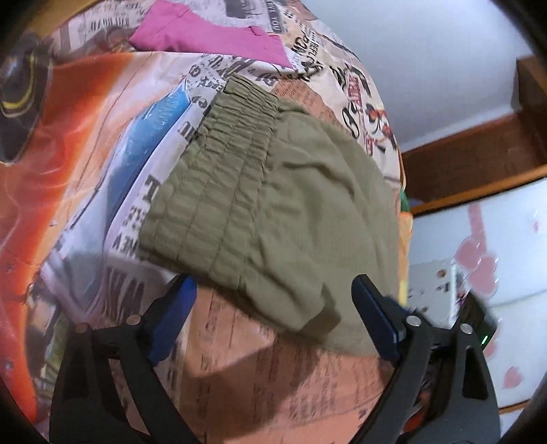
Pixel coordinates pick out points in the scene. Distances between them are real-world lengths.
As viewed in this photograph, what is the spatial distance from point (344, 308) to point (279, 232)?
0.241 ft

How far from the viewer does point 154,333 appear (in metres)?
0.058

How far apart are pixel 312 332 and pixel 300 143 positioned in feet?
0.465

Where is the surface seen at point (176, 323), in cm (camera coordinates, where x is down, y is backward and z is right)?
(4.4, -7.4, -4.2)

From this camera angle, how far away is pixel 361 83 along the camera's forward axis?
17.83 inches

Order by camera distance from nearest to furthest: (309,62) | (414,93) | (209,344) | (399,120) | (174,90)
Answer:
(209,344) → (174,90) → (309,62) → (414,93) → (399,120)

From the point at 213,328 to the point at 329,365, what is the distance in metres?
0.084

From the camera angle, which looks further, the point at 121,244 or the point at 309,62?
the point at 309,62

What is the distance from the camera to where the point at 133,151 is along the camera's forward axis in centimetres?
13.4

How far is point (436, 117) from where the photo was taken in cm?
146.9

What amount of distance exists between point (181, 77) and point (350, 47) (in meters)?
1.515

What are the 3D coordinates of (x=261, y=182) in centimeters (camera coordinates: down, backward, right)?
(-2.3, -13.1, -0.9)

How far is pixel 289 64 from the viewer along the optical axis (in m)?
0.255

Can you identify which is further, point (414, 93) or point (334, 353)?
point (414, 93)

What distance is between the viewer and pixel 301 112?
193 millimetres

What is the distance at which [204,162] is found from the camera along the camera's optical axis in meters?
0.116

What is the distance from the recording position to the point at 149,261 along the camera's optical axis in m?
0.101

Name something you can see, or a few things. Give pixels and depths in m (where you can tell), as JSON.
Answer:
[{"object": "pink garment", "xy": [212, 38]}, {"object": "gathered elastic waistband", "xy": [219, 178], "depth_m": 0.117}, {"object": "bed", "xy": [85, 143]}, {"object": "olive pants", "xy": [284, 212], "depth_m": 0.135}]
